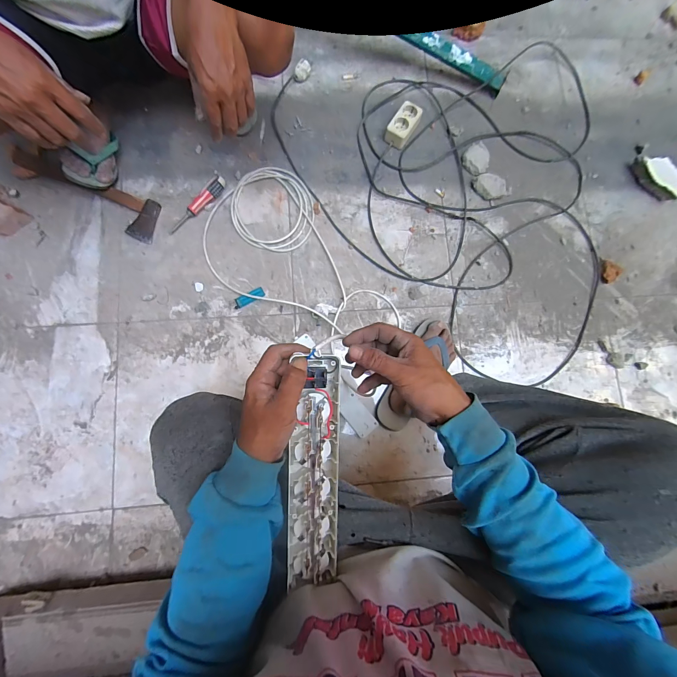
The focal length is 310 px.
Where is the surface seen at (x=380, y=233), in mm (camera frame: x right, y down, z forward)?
(108, -267, 793)

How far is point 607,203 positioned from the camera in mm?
862

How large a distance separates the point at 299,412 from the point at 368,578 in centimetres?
17.9

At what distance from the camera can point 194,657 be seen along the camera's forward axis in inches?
11.11

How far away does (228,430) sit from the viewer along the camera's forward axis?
35.1 cm

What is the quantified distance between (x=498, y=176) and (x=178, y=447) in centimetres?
92.3

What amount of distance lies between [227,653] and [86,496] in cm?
55.0

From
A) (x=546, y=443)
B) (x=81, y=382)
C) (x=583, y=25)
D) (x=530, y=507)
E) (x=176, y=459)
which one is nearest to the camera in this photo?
(x=530, y=507)

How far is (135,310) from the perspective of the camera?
0.714 metres

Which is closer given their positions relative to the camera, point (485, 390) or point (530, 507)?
point (530, 507)

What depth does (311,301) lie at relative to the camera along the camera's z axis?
75.2 centimetres

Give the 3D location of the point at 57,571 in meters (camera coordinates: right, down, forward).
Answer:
(-0.564, 0.467, 0.629)

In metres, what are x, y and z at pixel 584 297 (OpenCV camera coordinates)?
(0.630, -0.106, 0.803)

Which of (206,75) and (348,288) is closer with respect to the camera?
(206,75)

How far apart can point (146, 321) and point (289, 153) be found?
0.542 metres

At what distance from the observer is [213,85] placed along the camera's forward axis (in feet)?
1.504

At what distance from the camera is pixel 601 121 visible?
909 millimetres

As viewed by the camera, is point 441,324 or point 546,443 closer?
point 546,443

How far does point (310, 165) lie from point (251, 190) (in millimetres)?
163

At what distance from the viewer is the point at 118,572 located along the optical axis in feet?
2.091

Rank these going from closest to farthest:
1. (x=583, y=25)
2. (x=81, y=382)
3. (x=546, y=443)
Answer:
(x=546, y=443)
(x=81, y=382)
(x=583, y=25)

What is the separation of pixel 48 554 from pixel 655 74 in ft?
6.530

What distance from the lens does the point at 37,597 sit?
1.823 ft
